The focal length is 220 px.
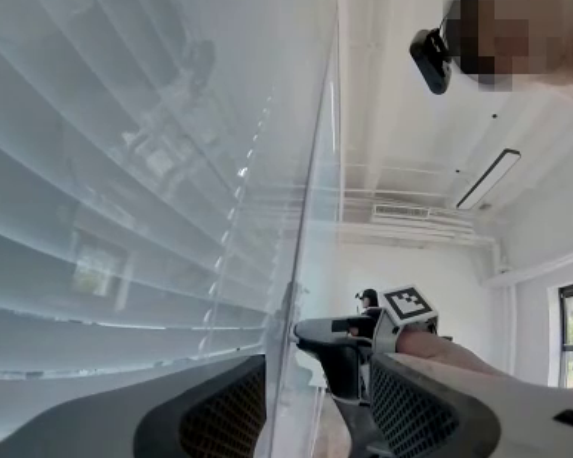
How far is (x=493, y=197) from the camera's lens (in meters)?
2.608

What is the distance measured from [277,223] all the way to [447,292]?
3.949 m

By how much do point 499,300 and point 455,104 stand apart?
3130 mm

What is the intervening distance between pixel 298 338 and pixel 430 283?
3776 mm

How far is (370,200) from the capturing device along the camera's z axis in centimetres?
350.7

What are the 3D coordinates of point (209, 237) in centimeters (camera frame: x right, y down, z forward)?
(-5.7, 0.6, 16.3)

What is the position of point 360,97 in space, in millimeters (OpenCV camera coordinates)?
(731, -1388, 2095)

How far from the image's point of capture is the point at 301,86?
339mm

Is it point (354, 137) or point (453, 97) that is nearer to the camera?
point (453, 97)

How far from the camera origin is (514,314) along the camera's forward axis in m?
2.238

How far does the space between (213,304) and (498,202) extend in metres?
4.231

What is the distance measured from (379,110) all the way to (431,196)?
71.17 inches

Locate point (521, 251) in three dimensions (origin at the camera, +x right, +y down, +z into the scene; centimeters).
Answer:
(355.8, 26.4, 233.3)

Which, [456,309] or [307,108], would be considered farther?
[456,309]

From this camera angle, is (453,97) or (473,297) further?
(473,297)

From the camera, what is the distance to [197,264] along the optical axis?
151mm

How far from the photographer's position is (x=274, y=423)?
0.240m

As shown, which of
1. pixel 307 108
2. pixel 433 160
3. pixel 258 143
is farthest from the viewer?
pixel 433 160

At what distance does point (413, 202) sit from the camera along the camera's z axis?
329.3 cm

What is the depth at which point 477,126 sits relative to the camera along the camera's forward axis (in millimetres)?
1854

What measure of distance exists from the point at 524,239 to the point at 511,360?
189.6 centimetres

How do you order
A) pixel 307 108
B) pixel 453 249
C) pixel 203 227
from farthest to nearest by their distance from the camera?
pixel 453 249
pixel 307 108
pixel 203 227

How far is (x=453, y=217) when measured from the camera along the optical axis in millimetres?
3000
